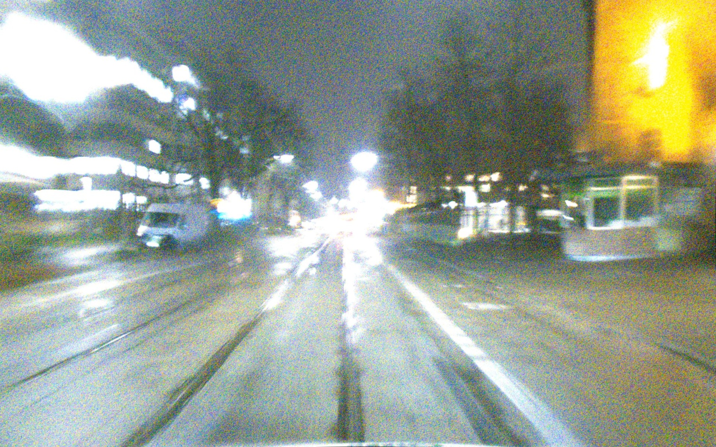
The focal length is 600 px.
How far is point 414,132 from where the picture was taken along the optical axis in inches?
1973

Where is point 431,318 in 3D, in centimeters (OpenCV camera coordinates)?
(109, 151, 967)

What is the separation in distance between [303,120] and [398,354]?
128 ft

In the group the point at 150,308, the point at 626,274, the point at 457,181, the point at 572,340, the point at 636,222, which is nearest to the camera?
the point at 572,340

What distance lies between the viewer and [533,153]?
5391 centimetres

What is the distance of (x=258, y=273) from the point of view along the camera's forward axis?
18204 millimetres

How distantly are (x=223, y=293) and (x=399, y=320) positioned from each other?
4.90 metres

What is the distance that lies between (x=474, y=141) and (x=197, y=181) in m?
35.3

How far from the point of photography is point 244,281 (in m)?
15.9

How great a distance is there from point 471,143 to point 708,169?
151 ft

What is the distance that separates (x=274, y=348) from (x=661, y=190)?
18.6m

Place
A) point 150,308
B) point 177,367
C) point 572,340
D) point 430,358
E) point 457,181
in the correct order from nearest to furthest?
point 177,367 < point 430,358 < point 572,340 < point 150,308 < point 457,181

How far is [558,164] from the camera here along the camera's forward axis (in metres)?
22.4

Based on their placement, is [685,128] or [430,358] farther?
[685,128]

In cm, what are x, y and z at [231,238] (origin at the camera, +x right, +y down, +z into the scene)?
(-1002, 131, 4545)

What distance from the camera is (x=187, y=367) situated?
21.3 ft

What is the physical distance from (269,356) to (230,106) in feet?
121

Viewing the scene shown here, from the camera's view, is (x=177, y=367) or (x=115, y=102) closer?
(x=177, y=367)

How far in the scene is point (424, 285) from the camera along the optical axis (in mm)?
14788

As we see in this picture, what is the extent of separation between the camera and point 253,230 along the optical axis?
200ft

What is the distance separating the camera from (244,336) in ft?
26.7

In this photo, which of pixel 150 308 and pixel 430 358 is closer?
pixel 430 358

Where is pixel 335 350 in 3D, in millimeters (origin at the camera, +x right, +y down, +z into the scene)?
(-349, 1528, 7363)
